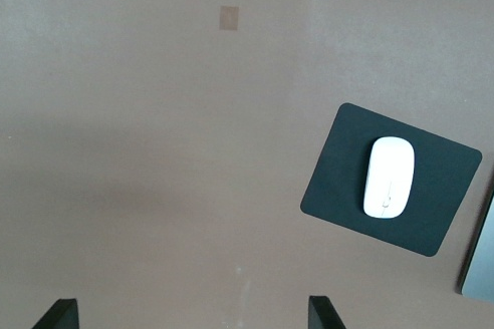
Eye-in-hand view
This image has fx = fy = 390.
To center the mouse on the tool axis, the gripper moves 232 mm right and 8 mm up.
Projected onto the approach axis, the distance from the fingertips to the mouse comes to 344 mm.
